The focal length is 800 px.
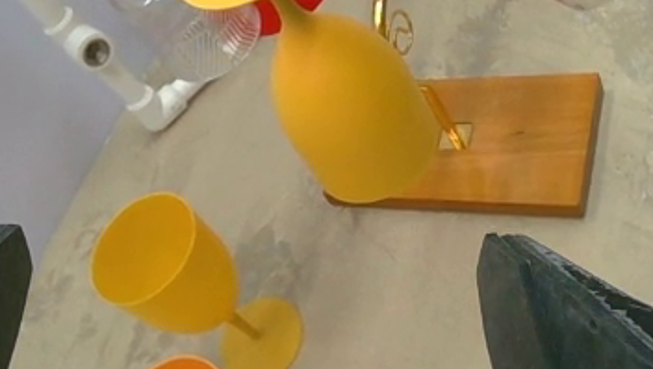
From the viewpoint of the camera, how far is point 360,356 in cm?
60.6

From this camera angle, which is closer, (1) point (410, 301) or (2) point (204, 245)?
(2) point (204, 245)

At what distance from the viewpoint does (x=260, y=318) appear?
0.66 meters

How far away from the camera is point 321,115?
406mm

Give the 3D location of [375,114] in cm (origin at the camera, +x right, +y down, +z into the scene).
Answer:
(2.5, -3.7, 41.5)

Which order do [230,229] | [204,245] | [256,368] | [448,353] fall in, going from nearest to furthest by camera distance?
1. [204,245]
2. [448,353]
3. [256,368]
4. [230,229]

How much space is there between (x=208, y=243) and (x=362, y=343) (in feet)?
0.51

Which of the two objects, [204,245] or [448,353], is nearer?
[204,245]

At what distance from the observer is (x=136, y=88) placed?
2.610 ft

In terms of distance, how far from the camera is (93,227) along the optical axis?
2.675 feet

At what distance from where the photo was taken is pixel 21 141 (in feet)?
2.62

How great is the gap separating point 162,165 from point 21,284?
0.68 metres

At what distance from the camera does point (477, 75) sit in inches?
27.60

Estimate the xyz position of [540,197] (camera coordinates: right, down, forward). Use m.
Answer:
(0.155, 0.009, 0.590)

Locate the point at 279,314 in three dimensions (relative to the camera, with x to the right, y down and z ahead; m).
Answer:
(-0.039, 0.103, 0.652)

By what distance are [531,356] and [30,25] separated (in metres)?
0.77

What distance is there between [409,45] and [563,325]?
2.187 feet

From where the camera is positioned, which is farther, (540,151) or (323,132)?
(540,151)

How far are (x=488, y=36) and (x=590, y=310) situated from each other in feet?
2.12

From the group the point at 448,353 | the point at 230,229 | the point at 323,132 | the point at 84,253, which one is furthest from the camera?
the point at 84,253

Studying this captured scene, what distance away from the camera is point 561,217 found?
1.952 ft

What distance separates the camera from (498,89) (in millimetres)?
658

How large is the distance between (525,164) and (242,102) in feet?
1.06
